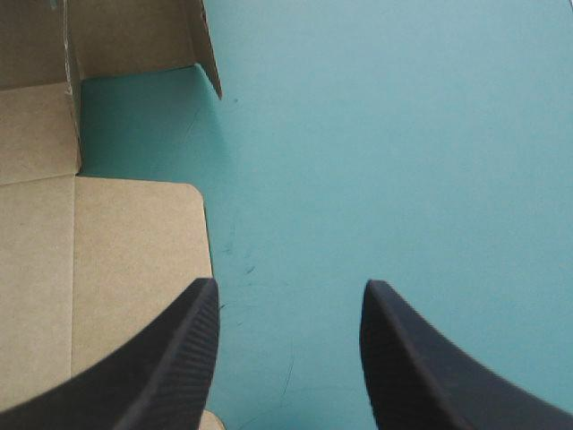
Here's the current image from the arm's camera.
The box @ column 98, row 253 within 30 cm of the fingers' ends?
yes

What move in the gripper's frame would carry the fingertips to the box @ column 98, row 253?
left: 13.7 cm, down: 8.0 cm, forward: 18.2 cm

